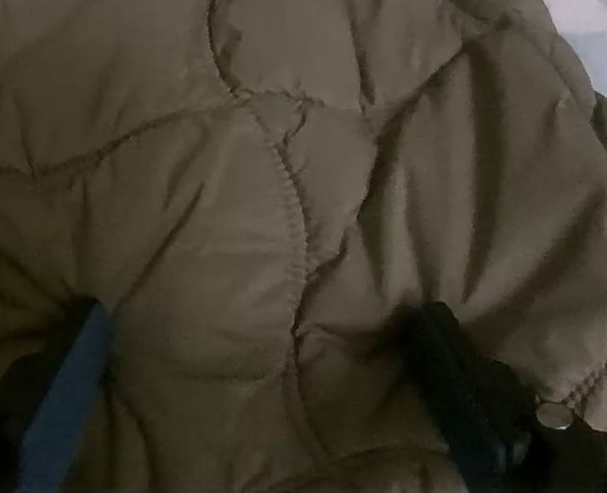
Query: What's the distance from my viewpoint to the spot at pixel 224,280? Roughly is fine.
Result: ~4 inches
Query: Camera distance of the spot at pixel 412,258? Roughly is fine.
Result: ~5 inches
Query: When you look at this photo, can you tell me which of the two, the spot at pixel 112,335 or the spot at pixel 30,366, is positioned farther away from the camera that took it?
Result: the spot at pixel 112,335
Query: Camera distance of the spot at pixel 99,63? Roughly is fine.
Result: ~5 inches
